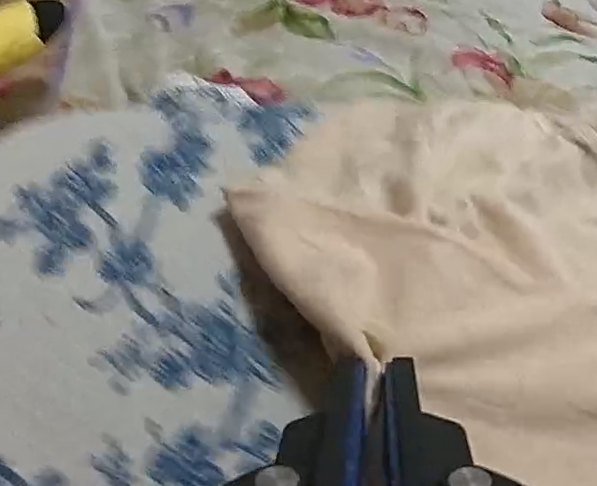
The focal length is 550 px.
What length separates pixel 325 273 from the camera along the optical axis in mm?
154

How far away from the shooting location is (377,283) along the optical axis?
0.154m

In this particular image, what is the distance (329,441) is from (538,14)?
1.020 metres

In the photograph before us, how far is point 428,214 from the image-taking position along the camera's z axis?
0.563ft

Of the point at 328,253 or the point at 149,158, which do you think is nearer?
the point at 328,253

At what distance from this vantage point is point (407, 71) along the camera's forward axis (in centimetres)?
69.3

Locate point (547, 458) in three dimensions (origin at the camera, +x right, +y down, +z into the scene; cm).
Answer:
(6.5, 5.8, 12.6)

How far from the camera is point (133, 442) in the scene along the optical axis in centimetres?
13.0

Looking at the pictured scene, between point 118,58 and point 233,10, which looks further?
point 233,10

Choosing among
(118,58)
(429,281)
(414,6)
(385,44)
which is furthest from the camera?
(414,6)

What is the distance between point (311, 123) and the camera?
201 millimetres

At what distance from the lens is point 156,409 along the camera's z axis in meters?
0.136

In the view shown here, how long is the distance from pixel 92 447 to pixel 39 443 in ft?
0.051

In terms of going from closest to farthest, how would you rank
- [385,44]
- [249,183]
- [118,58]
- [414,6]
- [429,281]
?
[429,281] → [249,183] → [118,58] → [385,44] → [414,6]

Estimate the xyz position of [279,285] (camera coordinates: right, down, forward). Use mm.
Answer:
(-6, 12, 154)

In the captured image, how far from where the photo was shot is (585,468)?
124 mm

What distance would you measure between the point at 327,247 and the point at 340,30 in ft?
2.180

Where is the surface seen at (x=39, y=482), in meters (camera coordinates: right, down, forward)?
(-0.069, 0.061, 0.120)

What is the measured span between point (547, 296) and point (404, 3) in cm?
80.0

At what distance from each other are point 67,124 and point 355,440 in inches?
6.52

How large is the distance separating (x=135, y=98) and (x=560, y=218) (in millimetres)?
534

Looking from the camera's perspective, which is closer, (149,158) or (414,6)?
(149,158)

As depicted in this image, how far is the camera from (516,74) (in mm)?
720
